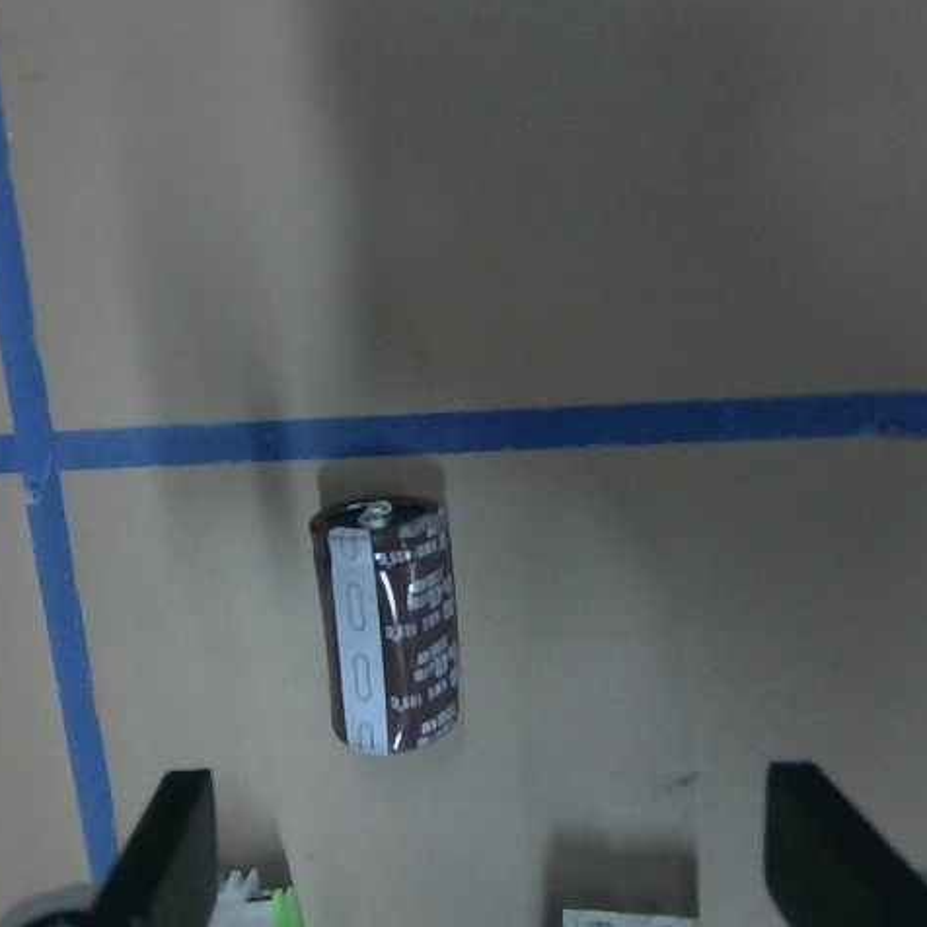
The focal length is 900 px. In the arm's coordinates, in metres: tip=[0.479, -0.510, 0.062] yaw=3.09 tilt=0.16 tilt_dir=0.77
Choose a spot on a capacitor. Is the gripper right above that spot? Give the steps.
Capacitor: pixel (386, 626)
Where the gripper would land: (489, 645)
Error right in the picture: about -0.021 m
Error up in the picture: about 0.018 m
Picture right, in the arm's axes = (cos(yaw), sin(yaw)) = (cos(3.09), sin(3.09)) = (-0.999, 0.052)
Picture up, in the arm's axes = (-sin(yaw), cos(yaw)) = (-0.052, -0.999)
Move = error right * picture right + error up * picture up = -0.021 * (-0.999, 0.052) + 0.018 * (-0.052, -0.999) = (0.020, -0.019) m
Target = tip + move = (0.479, -0.510) + (0.020, -0.019) = (0.499, -0.529) m
Distance to move = sqrt(0.020^2 + (-0.019)^2) = 0.028 m
Lined up (within 0.02 m)? 0.028 >= 0.02, so no
